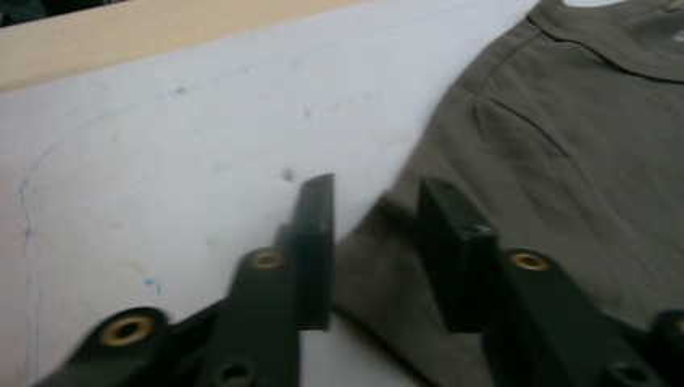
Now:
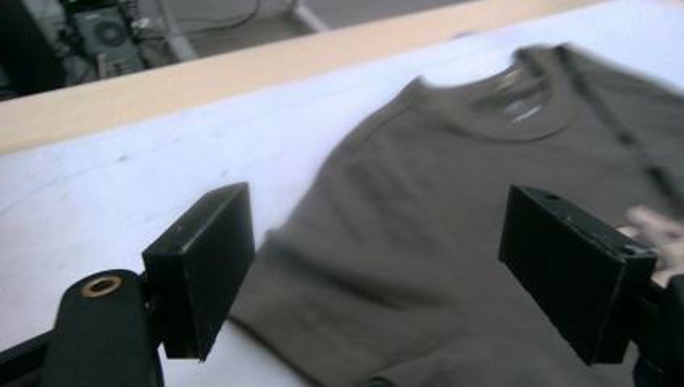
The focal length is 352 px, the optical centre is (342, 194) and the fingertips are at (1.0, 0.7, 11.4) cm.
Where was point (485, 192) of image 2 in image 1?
[659, 150]
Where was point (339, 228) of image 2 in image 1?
[466, 191]
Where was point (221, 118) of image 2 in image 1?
[297, 43]
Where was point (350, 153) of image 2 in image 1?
[472, 92]
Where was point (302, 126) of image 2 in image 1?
[403, 55]
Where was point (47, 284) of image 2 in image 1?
[103, 247]
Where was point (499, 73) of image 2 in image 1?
out of view
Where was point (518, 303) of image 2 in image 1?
out of view
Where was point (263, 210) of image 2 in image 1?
[363, 164]
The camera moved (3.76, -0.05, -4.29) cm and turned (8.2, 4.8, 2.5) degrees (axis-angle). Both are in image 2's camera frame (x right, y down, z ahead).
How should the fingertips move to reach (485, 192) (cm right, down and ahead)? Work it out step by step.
Same point in image 1: (659, 150)
Lens distortion: small
Without the rotation = (659, 150) rotated by (-8.2, -4.8, -2.5) degrees = (606, 190)
Parallax in x = 606 - 485 = 121 px
Pixels from centre = 606 - 342 = 264 px
Depth = (focal length * move right - pixels from centre * move ahead) / parallax = (352 * 3.76 - 264 * (-4.29)) / 121 = (1323.52 - (-1132.56)) / 121 = 2456.08 / 121 = 20.3 cm
Right of the camera = (x - centre x) * depth / focal length = (485 - 342) * 20.3 / 352 = 8.2 cm
Down from the camera = (y - centre y) * depth / focal length = (192 - 194) * 20.3 / 352 = -0.1 cm
From the fingertips = (right, down, depth) - fingertips = (8.2, -0.1, 20.3) - (1.0, 0.7, 11.4) = (7.2, -0.8, 8.9) cm
Would closing now pinch that exact spot? no
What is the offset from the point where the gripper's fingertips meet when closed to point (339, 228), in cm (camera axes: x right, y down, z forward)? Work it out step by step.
Same point in image 1: (466, 191)
Lens distortion: small
Without the rotation = (466, 191) rotated by (-8.2, -4.8, -2.5) degrees = (435, 236)
Parallax in x = 435 - 339 = 96 px
Pixels from centre = 435 - 342 = 93 px
Depth = (focal length * move right - pixels from centre * move ahead) / parallax = (352 * 3.76 - 93 * (-4.29)) / 96 = (1323.52 - (-398.97)) / 96 = 1722.49 / 96 = 17.9 cm
Right of the camera = (x - centre x) * depth / focal length = (339 - 342) * 17.9 / 352 = -0.2 cm
Down from the camera = (y - centre y) * depth / focal length = (228 - 194) * 17.9 / 352 = 1.7 cm
From the fingertips = (right, down, depth) - fingertips = (-0.2, 1.7, 17.9) - (1.0, 0.7, 11.4) = (-1.2, 1.0, 6.5) cm
Would closing now pinch that exact spot? no
